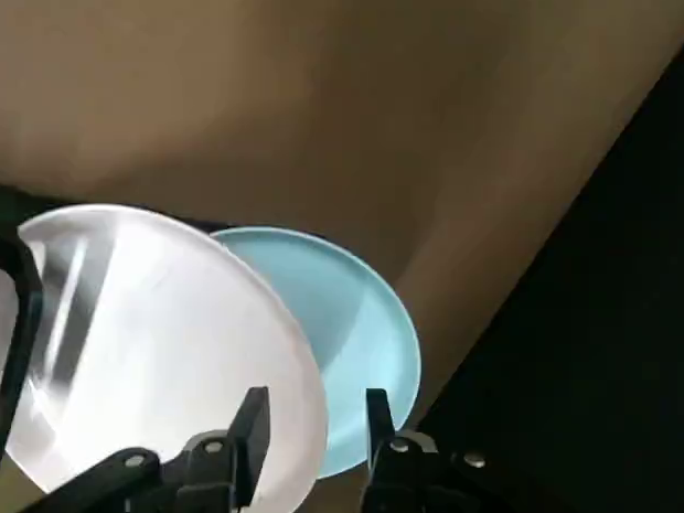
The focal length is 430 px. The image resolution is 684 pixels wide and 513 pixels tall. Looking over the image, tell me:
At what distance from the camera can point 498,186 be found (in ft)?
1.44

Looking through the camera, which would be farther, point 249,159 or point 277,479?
point 249,159

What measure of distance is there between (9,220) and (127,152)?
61 millimetres

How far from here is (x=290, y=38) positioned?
0.23 metres

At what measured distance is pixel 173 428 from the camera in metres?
0.23

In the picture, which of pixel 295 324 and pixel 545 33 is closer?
pixel 295 324

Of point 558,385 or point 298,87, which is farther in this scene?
point 558,385

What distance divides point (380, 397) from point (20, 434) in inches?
8.39

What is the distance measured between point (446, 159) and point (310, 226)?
13.6 centimetres

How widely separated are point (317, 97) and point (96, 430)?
0.764 feet

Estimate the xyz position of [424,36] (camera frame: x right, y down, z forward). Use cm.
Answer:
(5.4, -14.5, 28.1)

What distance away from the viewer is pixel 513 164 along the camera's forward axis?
0.43 meters

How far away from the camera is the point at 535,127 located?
416 mm

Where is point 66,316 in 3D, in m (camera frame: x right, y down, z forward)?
(-0.142, 0.031, 0.219)

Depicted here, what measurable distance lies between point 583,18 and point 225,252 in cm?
37.3

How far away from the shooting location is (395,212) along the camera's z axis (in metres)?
0.37

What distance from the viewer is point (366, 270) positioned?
0.854 ft

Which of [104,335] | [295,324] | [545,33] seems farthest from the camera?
[545,33]

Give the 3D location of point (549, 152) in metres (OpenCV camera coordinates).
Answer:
(0.225, -0.112, 0.460)

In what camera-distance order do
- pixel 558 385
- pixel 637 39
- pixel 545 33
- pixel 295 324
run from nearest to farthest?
pixel 295 324, pixel 545 33, pixel 637 39, pixel 558 385

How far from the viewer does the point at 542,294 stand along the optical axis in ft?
1.94

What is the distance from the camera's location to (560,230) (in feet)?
1.89

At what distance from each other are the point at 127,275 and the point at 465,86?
0.27 m
